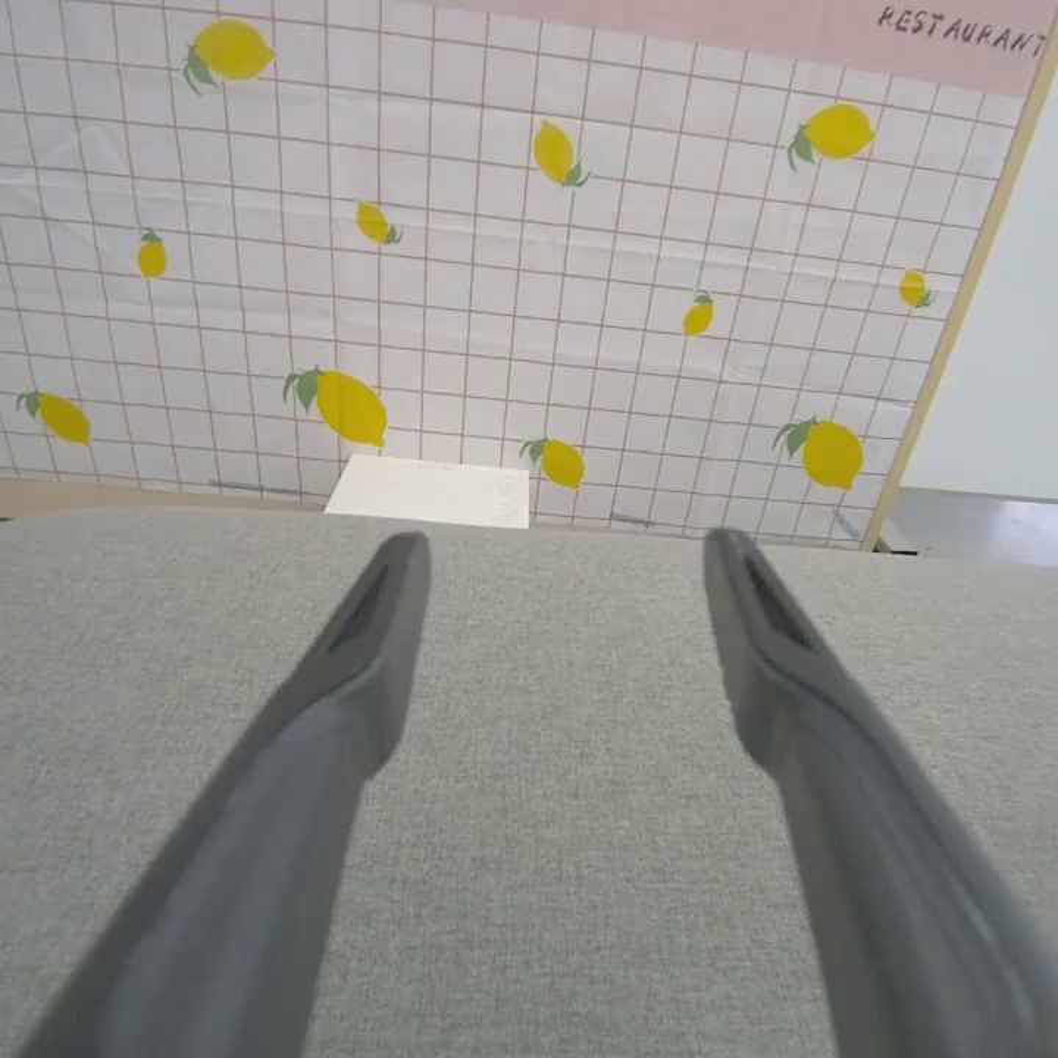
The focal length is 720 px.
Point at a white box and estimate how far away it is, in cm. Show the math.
Pixel: (431, 491)
Edges: (337, 483), (531, 499)
Apparent span = √((531 − 337)² + (499 − 483)²) = 195 px
Real span ≈ 22.3 cm
Distance = focal length × real span / apparent span = 720 × 22.3 / 195 = 82.3 cm
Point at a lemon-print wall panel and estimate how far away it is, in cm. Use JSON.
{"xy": [423, 265], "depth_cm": 77.8}
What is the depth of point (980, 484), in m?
1.140
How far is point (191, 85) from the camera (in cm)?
68.6
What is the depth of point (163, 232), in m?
0.754
